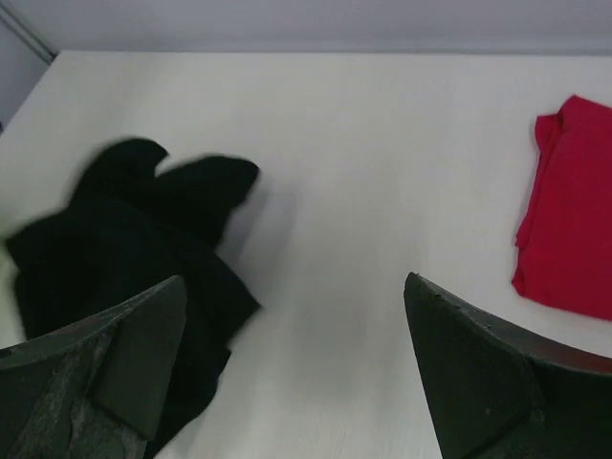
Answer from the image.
[request] I'd like the distance from the camera to the point at column 363, row 379. Tell me briefly.
[reply] 35.8 cm.
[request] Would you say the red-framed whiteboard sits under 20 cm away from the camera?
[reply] I can't see the red-framed whiteboard here.
[request] Give a pixel on a black shirt, and its distance along the optical axis in centimetres.
[reply] column 143, row 239, 30.6 cm
[request] Do you see a red shirt anywhere?
[reply] yes
[request] Depth estimate for the point at column 426, row 296, please. Tell me briefly.
[reply] About 12.6 cm from the camera.
